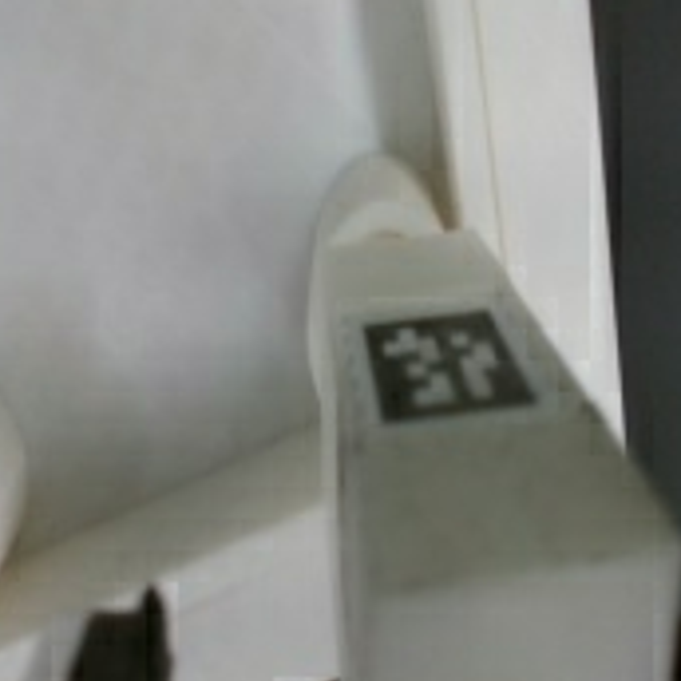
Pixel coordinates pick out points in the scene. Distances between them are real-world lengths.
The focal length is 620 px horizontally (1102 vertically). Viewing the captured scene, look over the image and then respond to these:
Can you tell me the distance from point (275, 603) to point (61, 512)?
6.5 centimetres

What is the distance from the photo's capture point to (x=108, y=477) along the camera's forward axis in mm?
169

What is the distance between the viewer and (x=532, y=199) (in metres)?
0.127

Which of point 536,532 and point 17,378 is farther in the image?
point 17,378

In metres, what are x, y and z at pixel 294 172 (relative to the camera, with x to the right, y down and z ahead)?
(-0.011, -0.023, 0.152)

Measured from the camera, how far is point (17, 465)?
16.4 cm

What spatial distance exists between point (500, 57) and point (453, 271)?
3.3cm

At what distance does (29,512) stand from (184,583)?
0.054 metres

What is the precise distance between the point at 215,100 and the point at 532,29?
7.3cm

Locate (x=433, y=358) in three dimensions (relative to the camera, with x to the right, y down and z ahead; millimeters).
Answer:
(13, 1, 86)

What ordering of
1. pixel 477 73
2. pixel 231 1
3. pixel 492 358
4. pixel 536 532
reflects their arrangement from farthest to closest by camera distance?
1. pixel 231 1
2. pixel 477 73
3. pixel 492 358
4. pixel 536 532

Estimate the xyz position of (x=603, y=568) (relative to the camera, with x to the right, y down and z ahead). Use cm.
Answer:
(2.5, 1.2, 5.9)

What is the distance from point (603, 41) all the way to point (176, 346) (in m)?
0.113

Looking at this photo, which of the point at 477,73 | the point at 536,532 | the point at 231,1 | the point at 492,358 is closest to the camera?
the point at 536,532

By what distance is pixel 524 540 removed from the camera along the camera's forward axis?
0.202 ft

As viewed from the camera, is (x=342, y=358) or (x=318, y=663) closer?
(x=342, y=358)

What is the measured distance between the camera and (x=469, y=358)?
8.4 cm

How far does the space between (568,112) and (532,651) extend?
0.262 ft

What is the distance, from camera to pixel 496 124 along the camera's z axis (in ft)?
0.407

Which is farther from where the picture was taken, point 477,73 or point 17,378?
point 17,378

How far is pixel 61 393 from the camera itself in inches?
6.47

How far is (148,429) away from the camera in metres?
0.166

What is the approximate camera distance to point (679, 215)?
15.7 centimetres
